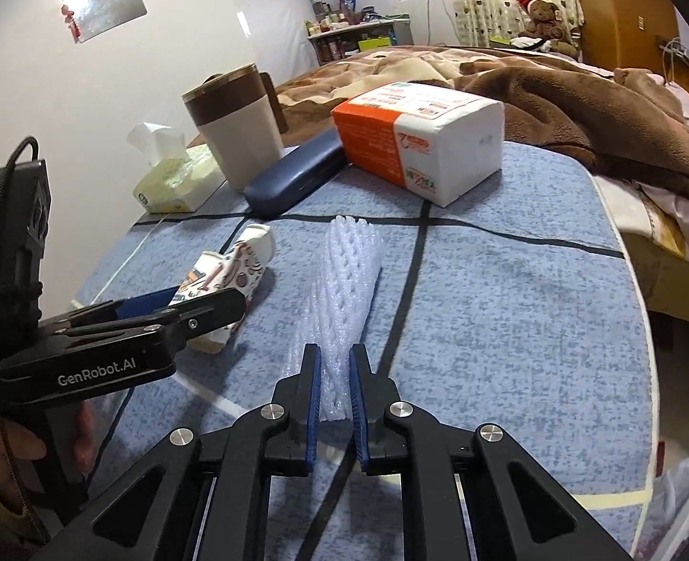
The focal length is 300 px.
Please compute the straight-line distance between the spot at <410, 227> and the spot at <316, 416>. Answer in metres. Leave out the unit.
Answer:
0.152
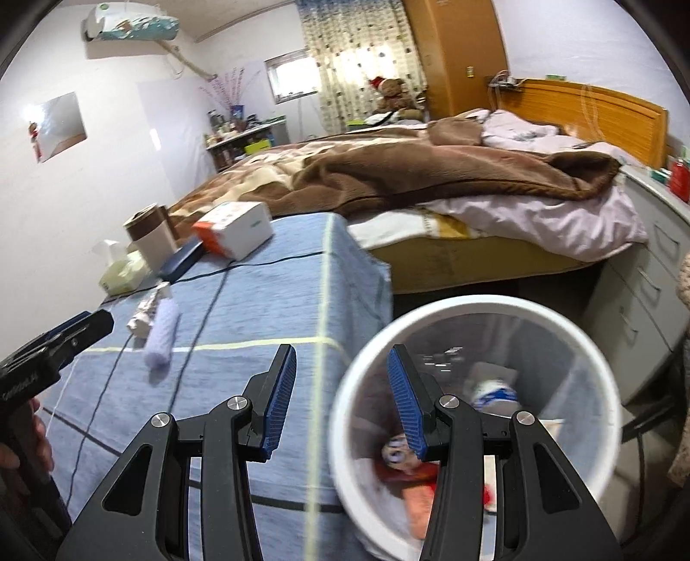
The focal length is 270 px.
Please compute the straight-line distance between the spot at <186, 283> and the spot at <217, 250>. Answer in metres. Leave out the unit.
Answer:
0.082
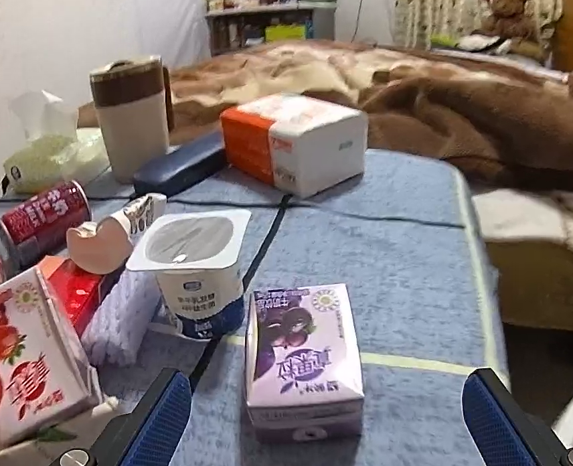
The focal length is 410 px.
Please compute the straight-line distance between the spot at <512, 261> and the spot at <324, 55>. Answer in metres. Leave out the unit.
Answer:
1.158
